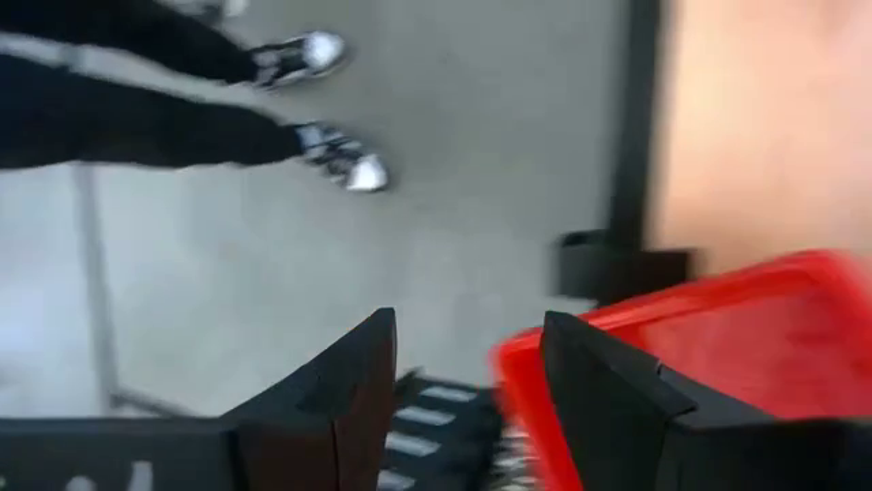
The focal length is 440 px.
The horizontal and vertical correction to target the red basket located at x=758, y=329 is 11.2 cm right and 3.1 cm down.
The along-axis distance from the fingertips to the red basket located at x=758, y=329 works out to 4.9 cm.
